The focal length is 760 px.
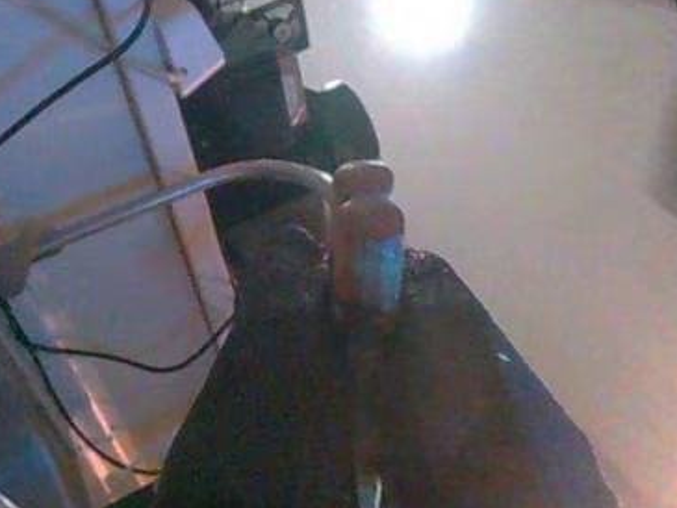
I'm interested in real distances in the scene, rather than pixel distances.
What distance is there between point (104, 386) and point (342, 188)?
2.510ft

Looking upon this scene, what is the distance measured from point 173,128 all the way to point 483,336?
0.596 meters

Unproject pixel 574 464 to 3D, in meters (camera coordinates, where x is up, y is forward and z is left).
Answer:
(-0.018, 0.065, -0.020)

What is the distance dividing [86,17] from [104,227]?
181mm

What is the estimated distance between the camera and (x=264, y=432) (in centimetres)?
6.7

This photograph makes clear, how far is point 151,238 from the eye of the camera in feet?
2.344

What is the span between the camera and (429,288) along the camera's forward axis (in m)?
0.079

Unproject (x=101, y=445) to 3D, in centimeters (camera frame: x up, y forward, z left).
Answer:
(-21.2, 81.2, 26.3)

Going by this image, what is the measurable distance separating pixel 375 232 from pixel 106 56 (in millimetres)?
510

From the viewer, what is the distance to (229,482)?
2.52 inches

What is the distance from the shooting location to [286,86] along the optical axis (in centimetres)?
79.2

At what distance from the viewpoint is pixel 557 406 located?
6.9 cm

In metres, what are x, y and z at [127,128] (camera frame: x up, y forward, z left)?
(0.106, 0.621, 0.181)

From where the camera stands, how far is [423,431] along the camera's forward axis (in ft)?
0.219

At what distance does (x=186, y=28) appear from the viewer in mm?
574

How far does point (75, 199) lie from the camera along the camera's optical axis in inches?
25.01
